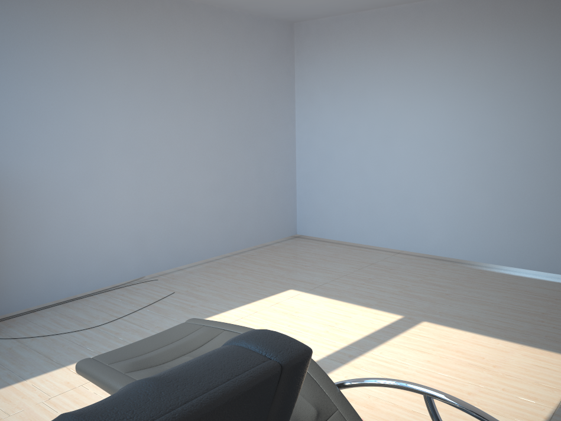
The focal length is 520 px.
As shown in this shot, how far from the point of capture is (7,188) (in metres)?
4.41

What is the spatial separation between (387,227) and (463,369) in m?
3.22

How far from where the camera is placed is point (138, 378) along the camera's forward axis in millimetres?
1893

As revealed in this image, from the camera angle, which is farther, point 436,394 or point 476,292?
point 476,292

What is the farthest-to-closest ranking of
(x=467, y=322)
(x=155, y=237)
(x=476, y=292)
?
1. (x=155, y=237)
2. (x=476, y=292)
3. (x=467, y=322)

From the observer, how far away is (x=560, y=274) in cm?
530

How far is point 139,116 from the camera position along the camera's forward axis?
5.31 m

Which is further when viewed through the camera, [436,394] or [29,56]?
[29,56]

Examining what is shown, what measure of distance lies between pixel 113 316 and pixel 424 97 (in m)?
4.06

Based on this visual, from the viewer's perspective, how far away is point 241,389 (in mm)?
743

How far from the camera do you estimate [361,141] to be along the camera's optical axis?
659 cm

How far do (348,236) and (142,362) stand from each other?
5.08 meters

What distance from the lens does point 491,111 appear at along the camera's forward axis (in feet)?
18.1

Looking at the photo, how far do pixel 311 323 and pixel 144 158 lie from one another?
8.14 feet

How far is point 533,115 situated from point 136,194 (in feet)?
13.5

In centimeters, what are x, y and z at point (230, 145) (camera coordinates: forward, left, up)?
(633, 60, 79)

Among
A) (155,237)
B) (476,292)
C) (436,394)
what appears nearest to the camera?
(436,394)

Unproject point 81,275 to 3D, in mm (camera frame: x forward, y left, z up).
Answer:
(4997, 1880, -618)

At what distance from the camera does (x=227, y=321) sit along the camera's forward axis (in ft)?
14.2

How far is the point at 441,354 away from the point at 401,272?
202 centimetres

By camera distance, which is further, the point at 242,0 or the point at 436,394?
the point at 242,0

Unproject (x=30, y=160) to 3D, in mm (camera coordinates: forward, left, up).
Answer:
(4526, 2146, 429)

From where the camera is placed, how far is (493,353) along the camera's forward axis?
11.9 ft
